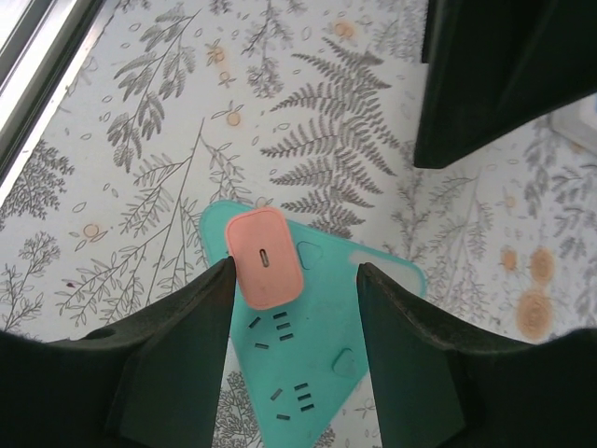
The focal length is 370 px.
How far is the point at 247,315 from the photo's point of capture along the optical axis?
0.642 ft

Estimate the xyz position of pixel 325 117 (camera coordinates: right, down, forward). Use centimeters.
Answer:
(1.7, -7.4, 25.6)

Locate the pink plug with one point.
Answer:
[266, 257]

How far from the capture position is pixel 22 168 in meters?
0.20

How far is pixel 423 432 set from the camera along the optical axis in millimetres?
74

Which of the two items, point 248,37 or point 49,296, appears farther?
point 248,37

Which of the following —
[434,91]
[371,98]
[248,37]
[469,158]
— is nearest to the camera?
[434,91]

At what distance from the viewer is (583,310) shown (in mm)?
330

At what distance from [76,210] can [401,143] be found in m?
0.22

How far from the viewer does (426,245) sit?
0.911ft

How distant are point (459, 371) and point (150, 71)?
231mm

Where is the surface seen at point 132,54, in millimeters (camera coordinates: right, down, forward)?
(-100, -100, 217)

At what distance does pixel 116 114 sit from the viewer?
0.21 m

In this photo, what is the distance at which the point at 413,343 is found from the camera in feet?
0.24

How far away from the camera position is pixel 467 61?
0.11 metres

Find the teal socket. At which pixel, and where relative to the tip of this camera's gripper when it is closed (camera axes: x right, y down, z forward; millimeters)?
(317, 373), offset (11, 64, 52)

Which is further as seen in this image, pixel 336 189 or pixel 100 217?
pixel 336 189

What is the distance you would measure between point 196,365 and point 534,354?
79 millimetres

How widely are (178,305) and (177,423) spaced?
0.090 ft
